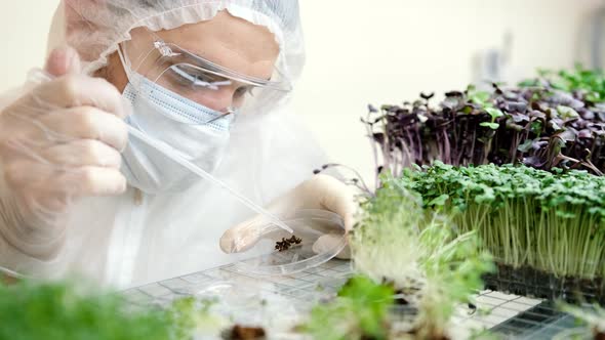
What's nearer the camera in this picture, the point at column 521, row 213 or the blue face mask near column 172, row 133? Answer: the point at column 521, row 213
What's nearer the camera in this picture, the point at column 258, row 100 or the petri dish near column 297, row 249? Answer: the petri dish near column 297, row 249
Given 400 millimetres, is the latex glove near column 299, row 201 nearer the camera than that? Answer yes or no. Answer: no
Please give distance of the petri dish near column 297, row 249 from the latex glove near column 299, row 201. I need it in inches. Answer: Estimated: 2.5 inches.
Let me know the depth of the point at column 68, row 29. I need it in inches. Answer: Maybe 27.8 inches.
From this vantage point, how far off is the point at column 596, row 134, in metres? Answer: Roughly 0.729 metres from the viewpoint.
